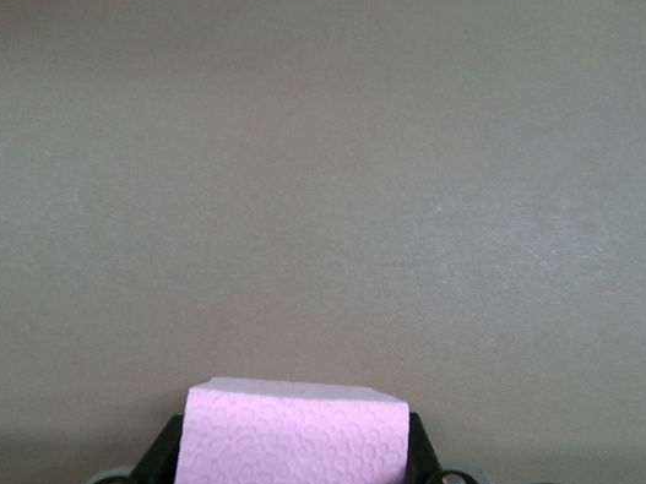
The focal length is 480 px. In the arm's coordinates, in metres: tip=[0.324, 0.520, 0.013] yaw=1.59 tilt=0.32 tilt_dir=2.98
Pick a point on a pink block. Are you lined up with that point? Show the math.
Pink block: at (291, 466)
Where the gripper would land: (296, 429)
Gap right in the image ≈ -0.002 m
Gap up in the image ≈ -0.004 m
Image right, in the arm's axes = (cos(yaw), sin(yaw)) = (cos(1.59), sin(1.59)) = (-0.019, 1.000)
Image up, in the arm's axes = (-sin(yaw), cos(yaw)) = (-1.000, -0.019)
Move = gap right · image right + gap up · image up = -0.002 · (-0.019, 1.000) + (-0.004) · (-1.000, -0.019) = (0.004, -0.002) m
Goal = tip + move = (0.324, 0.520) + (0.004, -0.002) = (0.328, 0.518) m
Distance to move = √(0.004² + (-0.002)²) = 0.004 m
Lined up (within 0.02 m)? 0.004 < 0.02, so yes
